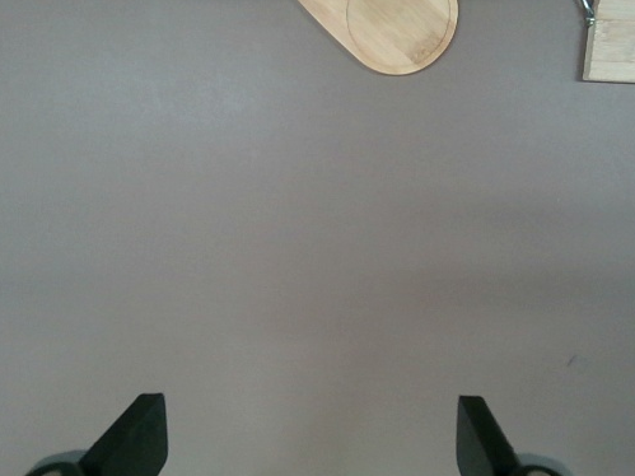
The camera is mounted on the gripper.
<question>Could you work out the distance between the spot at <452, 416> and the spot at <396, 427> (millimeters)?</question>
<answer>around 78 mm</answer>
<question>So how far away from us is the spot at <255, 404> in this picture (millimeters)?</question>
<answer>around 684 mm</answer>
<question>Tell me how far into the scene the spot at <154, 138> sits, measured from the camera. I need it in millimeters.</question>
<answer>around 624 mm</answer>
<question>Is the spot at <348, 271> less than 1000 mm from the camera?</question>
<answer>yes</answer>
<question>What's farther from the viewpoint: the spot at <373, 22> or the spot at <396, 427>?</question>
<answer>the spot at <396, 427></answer>
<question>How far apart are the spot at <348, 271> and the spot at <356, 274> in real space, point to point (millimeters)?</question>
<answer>around 12 mm</answer>
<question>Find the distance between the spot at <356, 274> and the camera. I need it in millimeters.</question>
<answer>around 639 mm</answer>
